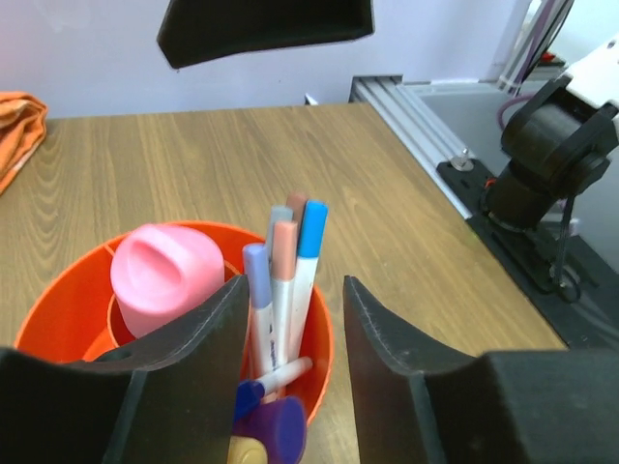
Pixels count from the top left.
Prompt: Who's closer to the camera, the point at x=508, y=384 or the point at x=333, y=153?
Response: The point at x=508, y=384, I think.

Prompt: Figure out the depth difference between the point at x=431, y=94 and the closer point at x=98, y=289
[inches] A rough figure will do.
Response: That's about 16 in.

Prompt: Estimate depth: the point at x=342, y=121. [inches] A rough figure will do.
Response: Roughly 20 in.

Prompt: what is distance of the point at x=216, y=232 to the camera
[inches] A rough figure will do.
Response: Depth: 9 in.

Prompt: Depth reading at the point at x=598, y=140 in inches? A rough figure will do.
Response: Around 12 in.

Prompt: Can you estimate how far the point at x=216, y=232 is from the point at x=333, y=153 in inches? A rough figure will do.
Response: roughly 10 in

